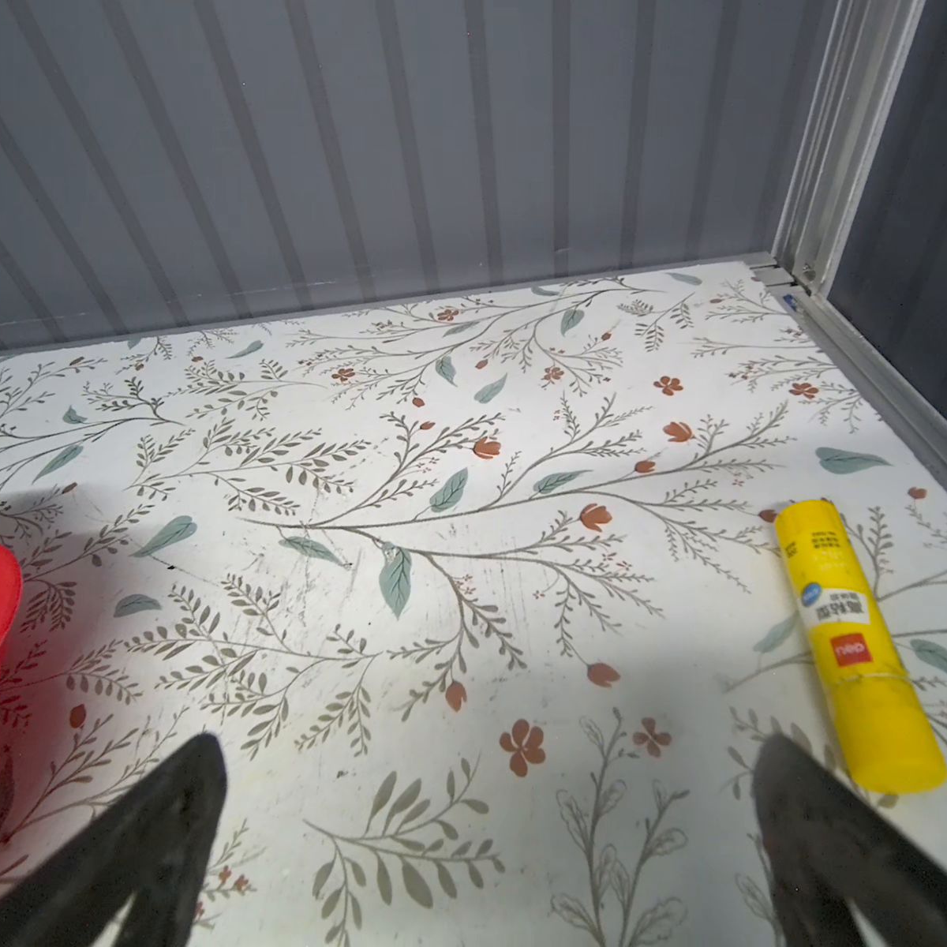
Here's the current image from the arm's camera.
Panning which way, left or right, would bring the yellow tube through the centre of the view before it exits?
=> right
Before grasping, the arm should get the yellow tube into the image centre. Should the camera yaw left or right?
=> right
